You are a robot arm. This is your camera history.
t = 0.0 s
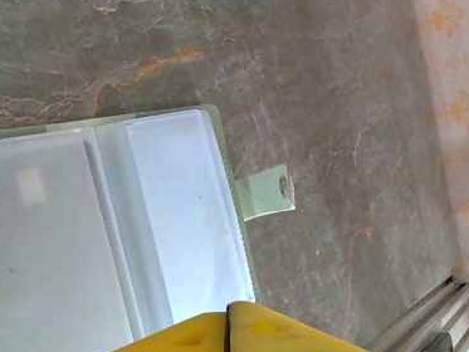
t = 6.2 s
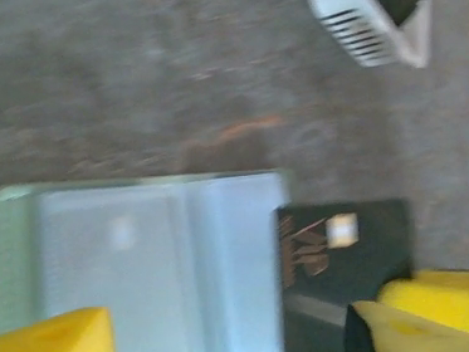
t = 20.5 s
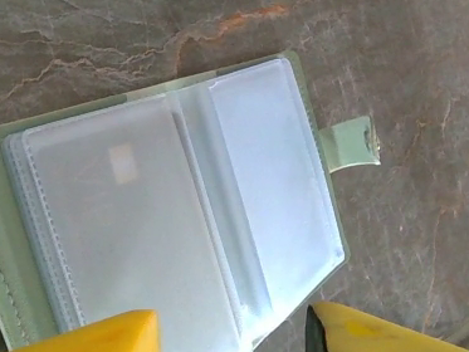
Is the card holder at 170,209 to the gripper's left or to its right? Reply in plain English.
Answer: I'd say left.
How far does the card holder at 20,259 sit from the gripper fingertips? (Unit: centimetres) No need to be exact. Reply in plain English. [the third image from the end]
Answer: Approximately 8 cm.
